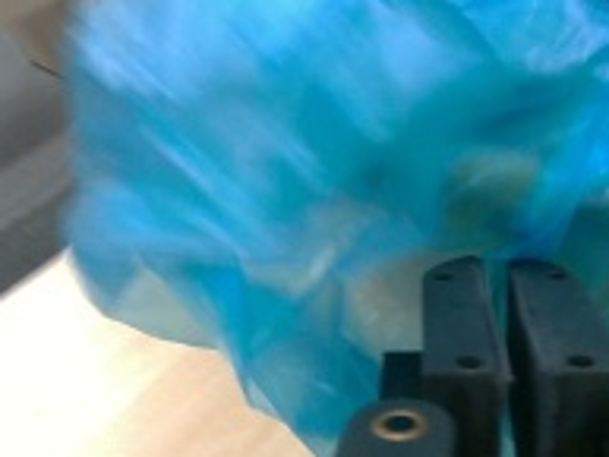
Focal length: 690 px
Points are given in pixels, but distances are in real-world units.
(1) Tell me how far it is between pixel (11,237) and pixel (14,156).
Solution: About 0.31 m.
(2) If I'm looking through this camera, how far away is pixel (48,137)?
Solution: About 1.81 m.
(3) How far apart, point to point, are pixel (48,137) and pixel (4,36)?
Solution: About 0.63 m.
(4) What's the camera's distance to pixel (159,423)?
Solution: About 0.33 m.
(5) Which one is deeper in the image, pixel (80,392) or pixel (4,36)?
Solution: Pixel (4,36).
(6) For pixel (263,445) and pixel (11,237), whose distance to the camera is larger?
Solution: Pixel (11,237).
